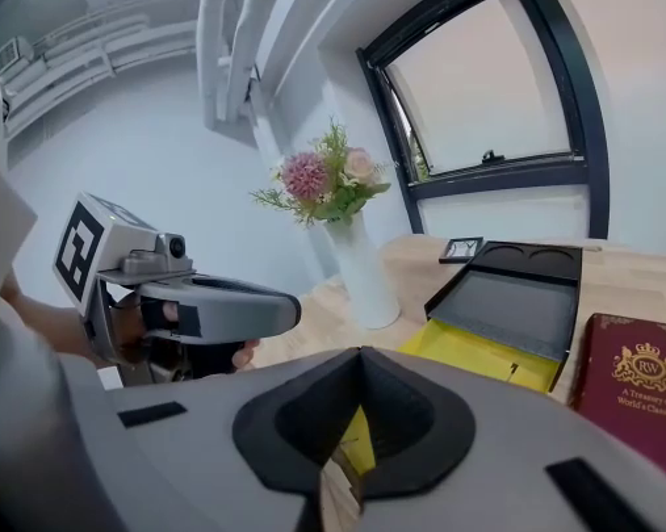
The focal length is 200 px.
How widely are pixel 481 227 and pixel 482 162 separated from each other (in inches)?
13.52

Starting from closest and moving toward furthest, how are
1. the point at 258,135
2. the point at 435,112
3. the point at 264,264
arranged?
the point at 435,112, the point at 258,135, the point at 264,264

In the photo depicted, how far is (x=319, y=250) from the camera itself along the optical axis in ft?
5.25

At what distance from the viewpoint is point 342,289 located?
24.66 inches

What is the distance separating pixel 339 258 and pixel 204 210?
5.367ft

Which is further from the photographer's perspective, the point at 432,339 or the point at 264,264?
the point at 264,264

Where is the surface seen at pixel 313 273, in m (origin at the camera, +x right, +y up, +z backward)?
(-0.169, -0.068, -1.708)

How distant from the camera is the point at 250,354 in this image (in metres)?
0.16

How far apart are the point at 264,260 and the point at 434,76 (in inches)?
70.97

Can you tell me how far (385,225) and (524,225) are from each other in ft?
2.31

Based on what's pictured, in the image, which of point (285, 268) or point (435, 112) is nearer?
point (435, 112)

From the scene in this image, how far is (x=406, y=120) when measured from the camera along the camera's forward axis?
0.95 meters

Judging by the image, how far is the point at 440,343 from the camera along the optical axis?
0.29 metres

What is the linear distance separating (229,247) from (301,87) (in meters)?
1.33

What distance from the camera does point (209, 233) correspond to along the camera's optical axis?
1549 mm

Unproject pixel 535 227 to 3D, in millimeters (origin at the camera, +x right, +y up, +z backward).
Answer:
(853, 150, -579)

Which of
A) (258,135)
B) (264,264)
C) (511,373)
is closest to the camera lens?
(511,373)

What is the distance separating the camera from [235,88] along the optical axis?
104.5 centimetres

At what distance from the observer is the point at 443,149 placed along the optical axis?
2.935 ft

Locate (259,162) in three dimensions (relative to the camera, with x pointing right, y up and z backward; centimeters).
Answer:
(-68.5, 92.0, -163.1)

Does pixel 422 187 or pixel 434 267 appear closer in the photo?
pixel 434 267

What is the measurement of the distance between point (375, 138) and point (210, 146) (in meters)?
1.44

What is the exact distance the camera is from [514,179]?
0.56 meters
